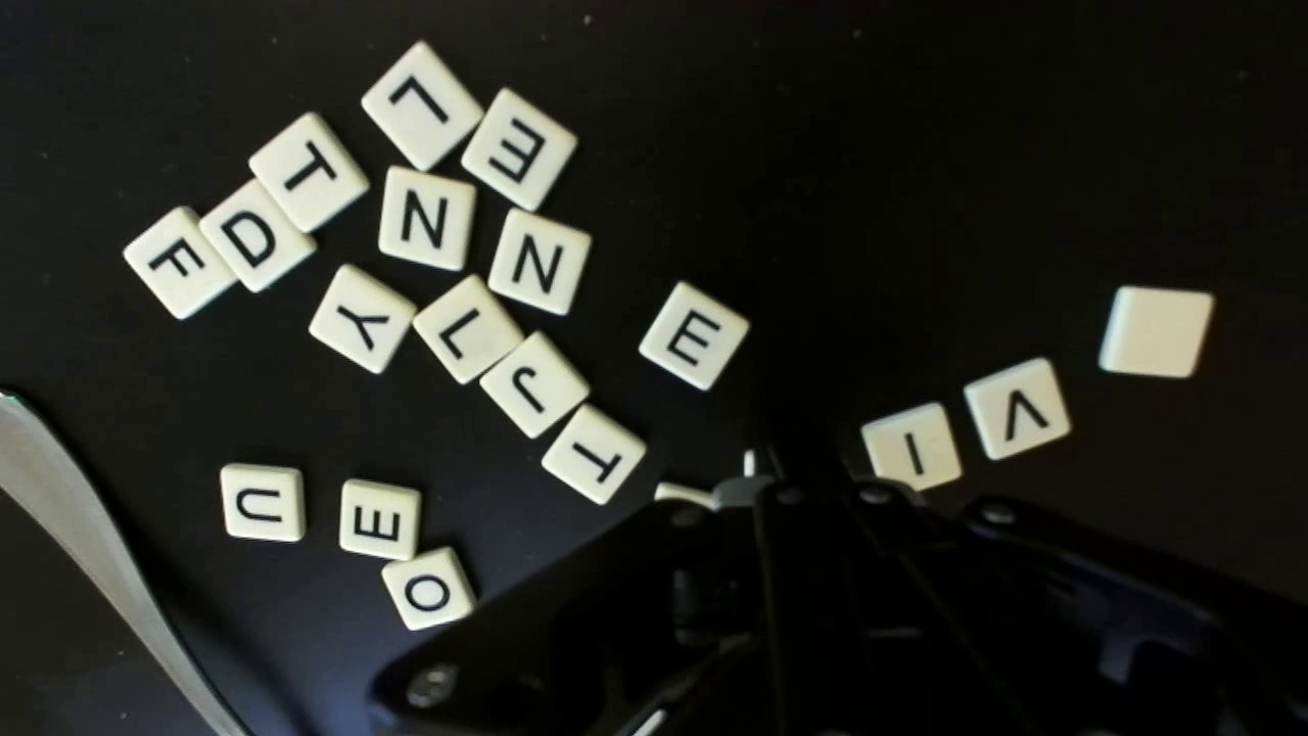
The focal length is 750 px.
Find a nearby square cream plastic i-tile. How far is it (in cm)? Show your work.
Position in the image: (912, 446)
Opposite edges: (871, 464), (952, 438)
Apparent size = sqrt((952 - 871)^2 + (464 - 438)^2) = 85 px
Physical size ≈ 2.0 cm
Distance from the camera = focal length * physical size / apparent size = 750 * 2.0 / 85 = 17.6 cm
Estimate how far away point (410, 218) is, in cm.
16.4
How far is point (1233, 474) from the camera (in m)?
0.174
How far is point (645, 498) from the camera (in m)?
0.183
